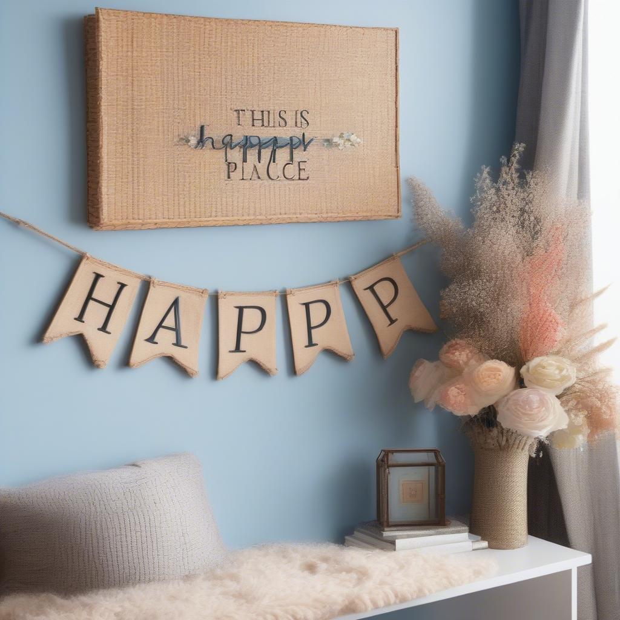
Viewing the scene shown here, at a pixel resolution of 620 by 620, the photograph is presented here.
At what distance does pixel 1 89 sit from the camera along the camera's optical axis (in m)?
1.66

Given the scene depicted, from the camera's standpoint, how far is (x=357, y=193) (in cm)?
201

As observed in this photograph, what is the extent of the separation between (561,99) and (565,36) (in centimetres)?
16

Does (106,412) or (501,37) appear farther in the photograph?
(501,37)

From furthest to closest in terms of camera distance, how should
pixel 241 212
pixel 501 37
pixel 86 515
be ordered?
pixel 501 37 → pixel 241 212 → pixel 86 515

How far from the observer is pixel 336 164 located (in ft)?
6.49

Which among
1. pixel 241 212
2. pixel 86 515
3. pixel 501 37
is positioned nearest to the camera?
pixel 86 515

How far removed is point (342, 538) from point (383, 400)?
14.5 inches

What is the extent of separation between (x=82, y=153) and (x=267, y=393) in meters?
0.71

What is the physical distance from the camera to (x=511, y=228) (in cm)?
191

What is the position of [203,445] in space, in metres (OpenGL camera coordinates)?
(-0.25, -0.32, -1.89)

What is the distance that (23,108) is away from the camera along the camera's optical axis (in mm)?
1686

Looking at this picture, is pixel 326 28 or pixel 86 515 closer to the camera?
pixel 86 515

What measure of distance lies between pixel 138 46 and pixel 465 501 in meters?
1.46

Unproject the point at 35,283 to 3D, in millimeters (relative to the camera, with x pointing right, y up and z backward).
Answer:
(-590, 58, -1718)

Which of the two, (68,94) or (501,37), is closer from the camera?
(68,94)

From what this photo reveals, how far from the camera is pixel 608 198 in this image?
200 centimetres

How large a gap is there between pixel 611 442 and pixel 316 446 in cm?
73

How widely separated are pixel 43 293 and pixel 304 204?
64 centimetres

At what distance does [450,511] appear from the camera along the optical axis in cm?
221

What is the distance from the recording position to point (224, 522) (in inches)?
75.4

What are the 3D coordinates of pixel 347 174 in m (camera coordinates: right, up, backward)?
(0.09, 0.34, -1.99)

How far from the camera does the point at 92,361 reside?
1.77m
